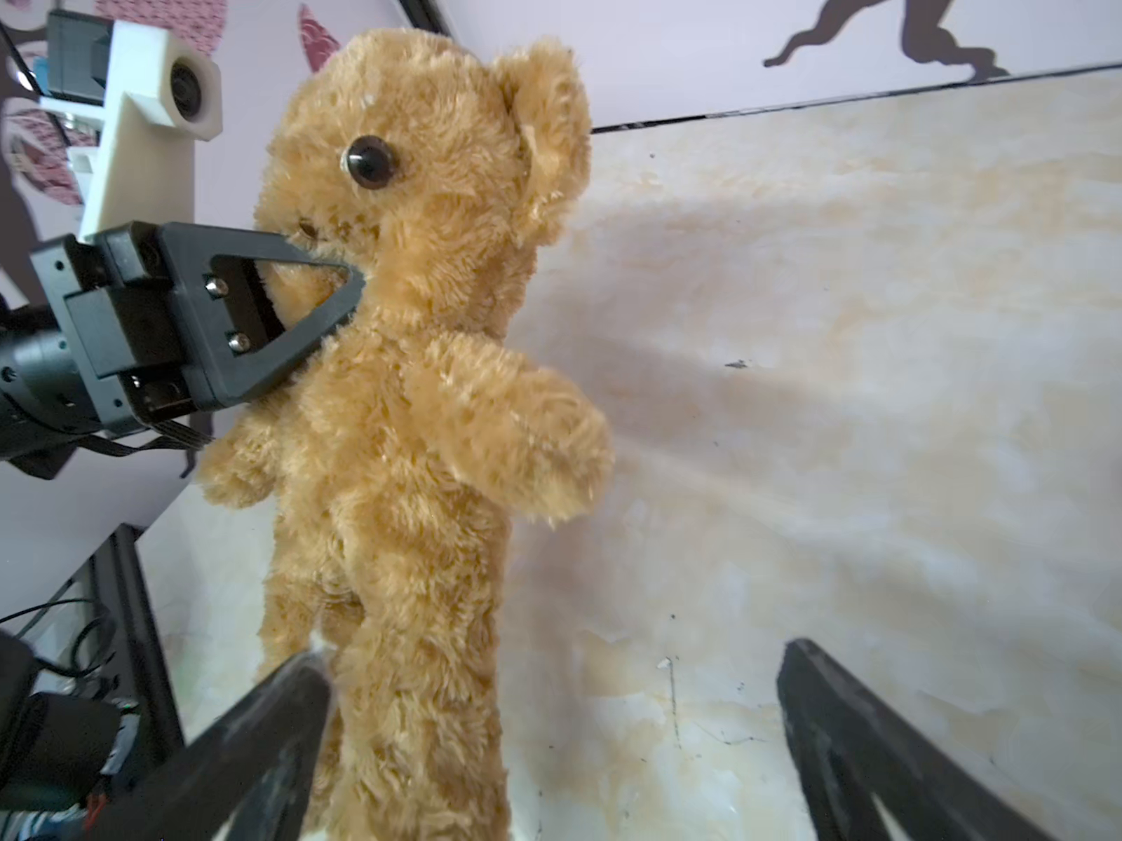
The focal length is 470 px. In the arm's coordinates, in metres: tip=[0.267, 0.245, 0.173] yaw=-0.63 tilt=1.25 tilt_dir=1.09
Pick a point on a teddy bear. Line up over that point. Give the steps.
Teddy bear: pixel (419, 436)
Where the gripper would land: (706, 774)
Offset right in the image ~ -0.050 m
Offset up in the image ~ 0.076 m
Image right, in the arm's axes = (cos(yaw), sin(yaw)) = (cos(-0.63), sin(-0.63)) = (0.808, -0.589)
Image up, in the arm's axes = (-sin(yaw), cos(yaw)) = (0.589, 0.808)
Move = offset right * image right + offset up * image up = -0.050 * (0.808, -0.589) + 0.076 * (0.589, 0.808) = (0.004, 0.091) m
Target = tip + move = (0.267, 0.245) + (0.004, 0.091) = (0.271, 0.336) m
Length of the move = sqrt(0.004**2 + 0.091**2) = 0.091 m
Lined up before moving (within 0.02 m)? 0.091 >= 0.02, so no
